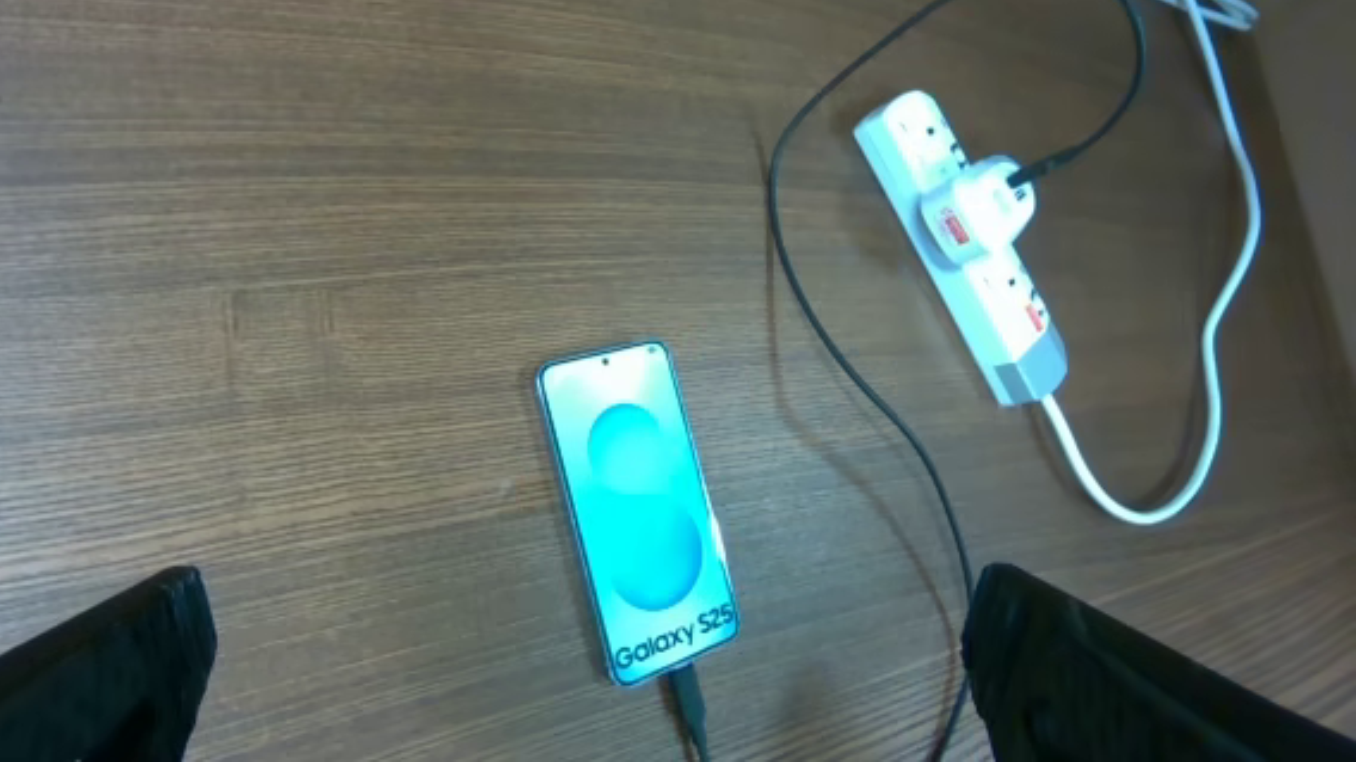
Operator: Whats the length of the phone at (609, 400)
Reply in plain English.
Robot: The estimated length of the phone at (609, 400) is 146 mm.
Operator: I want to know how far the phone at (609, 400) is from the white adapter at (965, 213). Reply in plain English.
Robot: The distance of the phone at (609, 400) from the white adapter at (965, 213) is about 239 mm.
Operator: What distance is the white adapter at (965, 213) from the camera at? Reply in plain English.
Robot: The range from the camera to the white adapter at (965, 213) is 437 mm.
